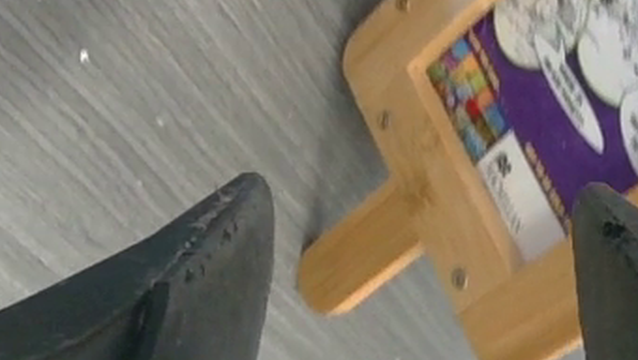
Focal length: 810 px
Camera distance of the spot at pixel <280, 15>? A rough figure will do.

It's about 0.32 m away.

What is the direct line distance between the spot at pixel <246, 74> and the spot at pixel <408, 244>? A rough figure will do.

About 0.09 m.

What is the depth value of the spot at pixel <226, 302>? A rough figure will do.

About 0.12 m.

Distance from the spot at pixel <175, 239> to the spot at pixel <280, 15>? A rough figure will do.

Estimated: 0.21 m.

